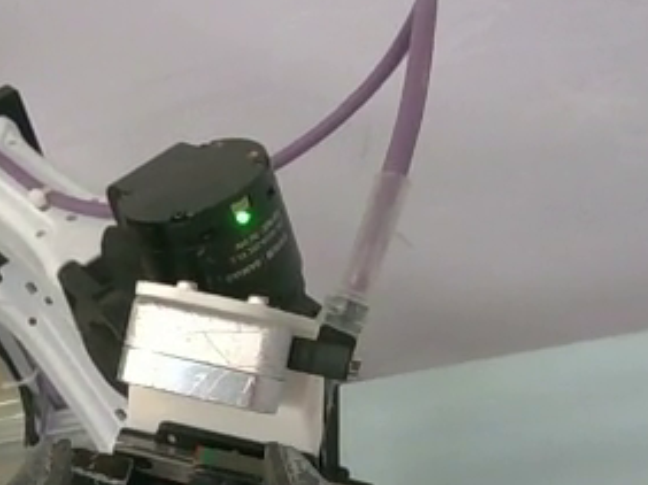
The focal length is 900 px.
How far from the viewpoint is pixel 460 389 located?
841mm

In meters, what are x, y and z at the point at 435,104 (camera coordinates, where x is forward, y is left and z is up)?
(0.802, -0.091, 0.114)

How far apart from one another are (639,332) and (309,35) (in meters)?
0.397

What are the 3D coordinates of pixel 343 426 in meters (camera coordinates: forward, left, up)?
(0.834, -0.018, -0.171)

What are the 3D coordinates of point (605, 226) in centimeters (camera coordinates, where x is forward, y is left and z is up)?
(86.0, -24.9, 1.1)

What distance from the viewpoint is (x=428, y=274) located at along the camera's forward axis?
0.888 m

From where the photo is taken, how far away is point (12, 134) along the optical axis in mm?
520

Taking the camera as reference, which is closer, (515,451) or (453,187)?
(515,451)

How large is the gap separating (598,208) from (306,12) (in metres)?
0.314

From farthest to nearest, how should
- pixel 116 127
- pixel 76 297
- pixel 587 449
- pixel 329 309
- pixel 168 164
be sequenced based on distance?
pixel 116 127, pixel 587 449, pixel 76 297, pixel 168 164, pixel 329 309

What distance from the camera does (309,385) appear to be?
0.843ft

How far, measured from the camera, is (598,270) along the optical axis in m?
0.884

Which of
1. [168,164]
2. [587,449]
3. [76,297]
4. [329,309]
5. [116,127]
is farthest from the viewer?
[116,127]

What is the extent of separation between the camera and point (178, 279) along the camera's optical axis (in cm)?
31.3

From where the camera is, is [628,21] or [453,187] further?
[453,187]

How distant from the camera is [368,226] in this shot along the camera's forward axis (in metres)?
0.251

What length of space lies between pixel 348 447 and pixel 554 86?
350mm

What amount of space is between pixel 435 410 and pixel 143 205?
1.830 feet

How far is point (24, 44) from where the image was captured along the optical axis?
30.16 inches

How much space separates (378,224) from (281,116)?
1.853 ft

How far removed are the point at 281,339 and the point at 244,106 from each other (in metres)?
0.584

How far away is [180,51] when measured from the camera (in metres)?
0.772

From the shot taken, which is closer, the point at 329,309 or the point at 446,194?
the point at 329,309
